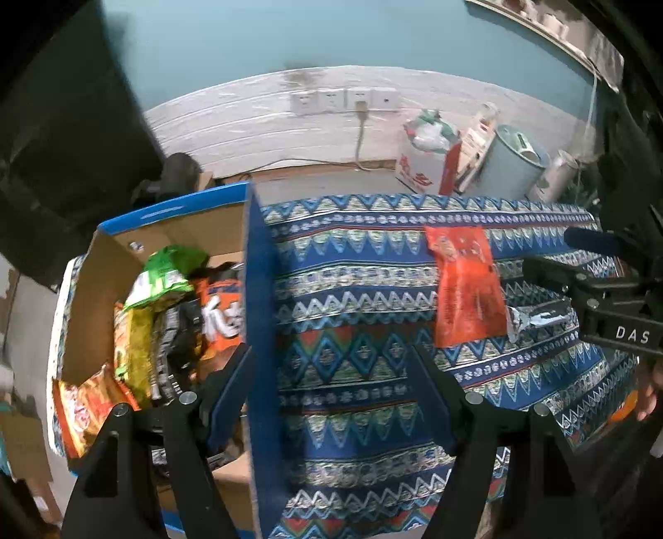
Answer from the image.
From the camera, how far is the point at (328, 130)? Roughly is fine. 75 centimeters.
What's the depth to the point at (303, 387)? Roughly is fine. 24 centimeters.
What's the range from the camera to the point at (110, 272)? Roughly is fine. 24 centimeters.
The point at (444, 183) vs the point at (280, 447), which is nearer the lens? The point at (280, 447).
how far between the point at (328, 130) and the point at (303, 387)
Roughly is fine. 80 centimeters.
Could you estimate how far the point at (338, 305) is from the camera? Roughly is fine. 26 centimeters.
